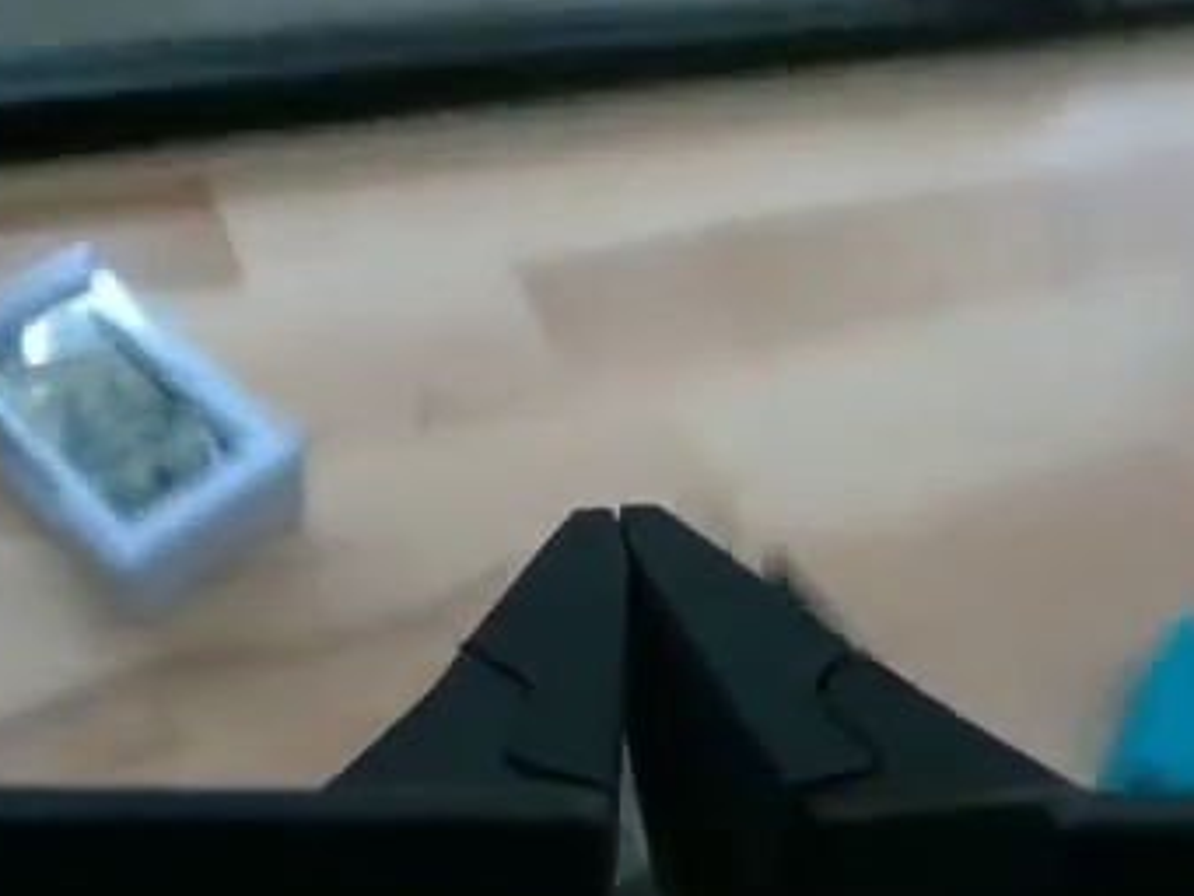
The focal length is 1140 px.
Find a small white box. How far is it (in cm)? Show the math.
Location: (124, 432)
Edges: (33, 510), (188, 348)
Apparent size = √((188 − 33)² + (510 − 348)²) = 224 px
Physical size ≈ 3.6 cm
Depth = focal length × physical size / apparent size = 1140 × 3.6 / 224 = 18.3 cm
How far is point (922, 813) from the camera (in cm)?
4.5
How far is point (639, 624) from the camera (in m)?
0.08
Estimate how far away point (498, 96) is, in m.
0.29
